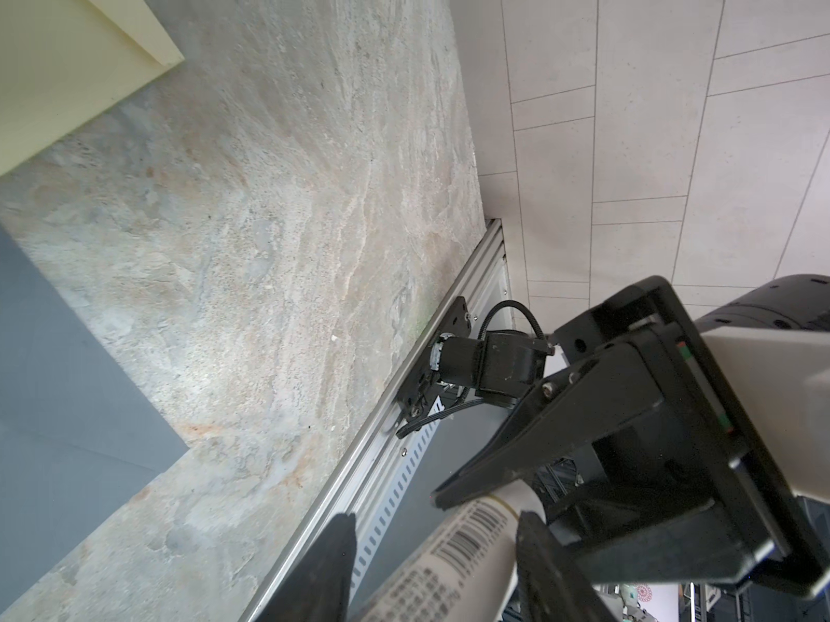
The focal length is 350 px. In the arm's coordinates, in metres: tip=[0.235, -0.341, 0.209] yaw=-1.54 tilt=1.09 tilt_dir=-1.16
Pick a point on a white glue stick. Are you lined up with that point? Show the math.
White glue stick: pixel (455, 579)
Spot straight below the gripper: (429, 532)
Error right in the picture ≈ -0.011 m (as if seen from straight overhead; perspective puts the point's pixel right of the landing spot)
Error up in the picture ≈ -0.001 m
Picture right, in the arm's axes = (cos(yaw), sin(yaw)) = (cos(-1.54), sin(-1.54)) = (0.031, -1.000)
Picture up, in the arm's axes = (-sin(yaw), cos(yaw)) = (1.000, 0.031)
Move = error right × picture right + error up × picture up = -0.011 × (0.031, -1.000) + (-0.001) × (1.000, 0.031) = (-0.001, 0.011) m
New position = tip + move = (0.235, -0.341) + (-0.001, 0.011) = (0.234, -0.330) m
Distance to move = √((-0.001)² + 0.011²) = 0.011 m
Lined up (within 0.02 m)? 0.011 < 0.02, so yes
